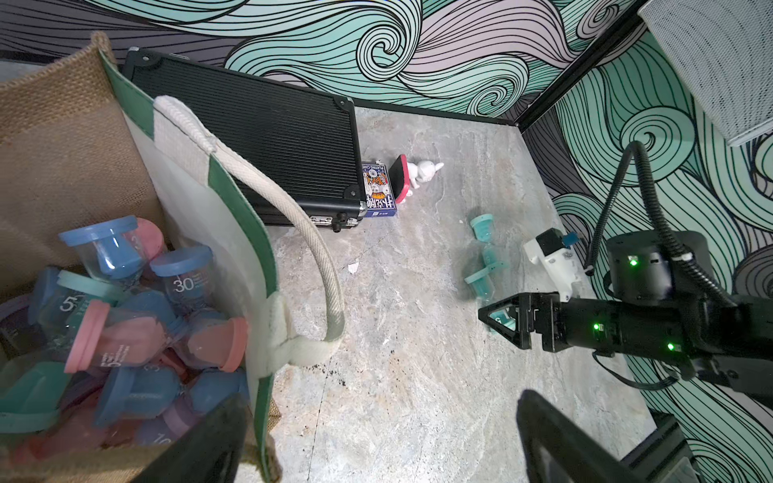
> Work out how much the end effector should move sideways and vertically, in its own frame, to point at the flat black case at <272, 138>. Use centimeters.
It's 14.9 centimeters left and 4.5 centimeters up.
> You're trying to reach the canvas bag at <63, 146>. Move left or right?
left
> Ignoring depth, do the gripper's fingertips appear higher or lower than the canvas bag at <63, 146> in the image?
The gripper's fingertips are lower in the image.
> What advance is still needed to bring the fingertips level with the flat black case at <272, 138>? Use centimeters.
Something like 33.1 centimeters.
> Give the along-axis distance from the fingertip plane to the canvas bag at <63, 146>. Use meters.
0.108 meters in the pointing direction.
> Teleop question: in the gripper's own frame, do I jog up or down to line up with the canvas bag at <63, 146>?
It's up in the gripper's frame.
